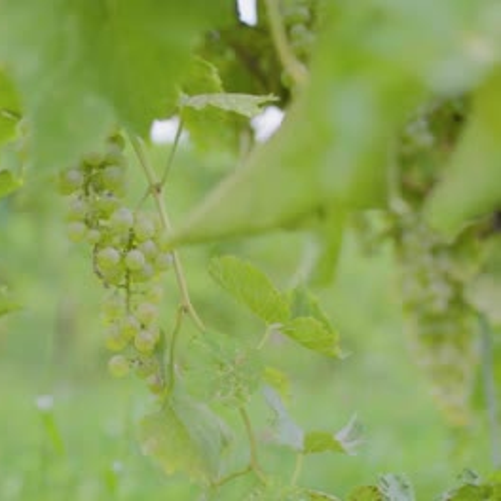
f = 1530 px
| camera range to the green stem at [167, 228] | 88.8 cm |
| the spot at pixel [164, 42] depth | 74.0 cm |
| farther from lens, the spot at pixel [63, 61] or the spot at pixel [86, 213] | the spot at pixel [86, 213] |
